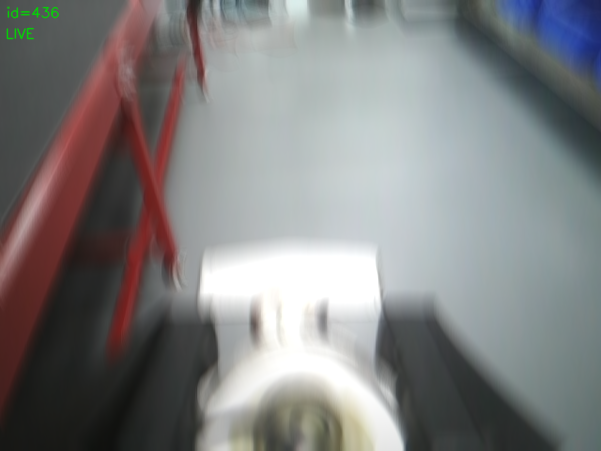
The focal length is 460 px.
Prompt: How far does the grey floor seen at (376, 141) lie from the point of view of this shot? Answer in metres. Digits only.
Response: 2.01

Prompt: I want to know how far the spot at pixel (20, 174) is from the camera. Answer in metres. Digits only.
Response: 0.70

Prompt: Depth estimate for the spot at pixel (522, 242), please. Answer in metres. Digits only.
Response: 1.59

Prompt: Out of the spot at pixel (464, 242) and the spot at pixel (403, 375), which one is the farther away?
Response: spot at pixel (464, 242)

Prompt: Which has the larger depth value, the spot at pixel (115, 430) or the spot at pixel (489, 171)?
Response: spot at pixel (489, 171)

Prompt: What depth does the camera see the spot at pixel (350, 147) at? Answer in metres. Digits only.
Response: 1.98

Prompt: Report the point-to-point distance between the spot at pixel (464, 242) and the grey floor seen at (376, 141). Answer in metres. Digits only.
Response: 0.62

